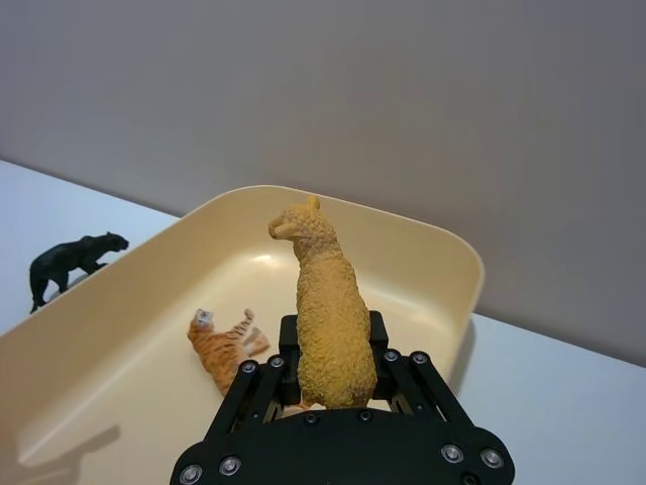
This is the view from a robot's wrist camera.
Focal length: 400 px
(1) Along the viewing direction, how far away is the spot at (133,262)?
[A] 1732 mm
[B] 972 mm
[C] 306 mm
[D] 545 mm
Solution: C
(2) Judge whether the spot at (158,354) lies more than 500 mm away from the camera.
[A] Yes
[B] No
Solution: B
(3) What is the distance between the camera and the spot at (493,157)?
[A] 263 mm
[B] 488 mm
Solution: A
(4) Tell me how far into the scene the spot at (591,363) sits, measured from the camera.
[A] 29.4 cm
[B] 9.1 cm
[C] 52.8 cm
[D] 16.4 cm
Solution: A
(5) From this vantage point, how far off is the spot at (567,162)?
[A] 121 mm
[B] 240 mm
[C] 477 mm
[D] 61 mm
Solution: B
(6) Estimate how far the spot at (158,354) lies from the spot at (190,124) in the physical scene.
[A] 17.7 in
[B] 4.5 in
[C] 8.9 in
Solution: C
